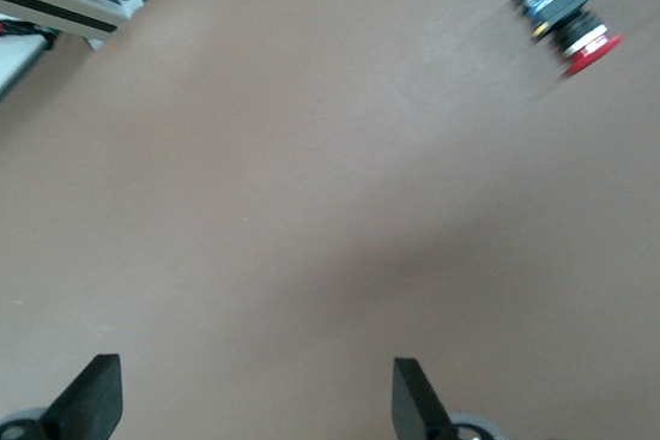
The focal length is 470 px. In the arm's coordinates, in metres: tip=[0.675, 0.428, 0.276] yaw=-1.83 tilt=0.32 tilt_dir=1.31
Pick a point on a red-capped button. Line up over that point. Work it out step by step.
Red-capped button: at (568, 12)
Going straight down, the gripper lands at: (372, 232)
Error right in the picture ≈ 0.144 m
Error up in the picture ≈ 0.173 m
Picture right, in the arm's axes = (cos(yaw), sin(yaw)) = (cos(-1.83), sin(-1.83)) = (-0.256, -0.967)
Picture up, in the arm's axes = (-sin(yaw), cos(yaw)) = (0.967, -0.256)
Move = error right × picture right + error up × picture up = 0.144 × (-0.256, -0.967) + 0.173 × (0.967, -0.256) = (0.130, -0.184) m
Goal = tip + move = (0.675, 0.428) + (0.130, -0.184) = (0.805, 0.244) m
Length of the move = √(0.130² + (-0.184)²) = 0.225 m
Lined up before the move (within 0.02 m)? 0.225 ≥ 0.02, so no
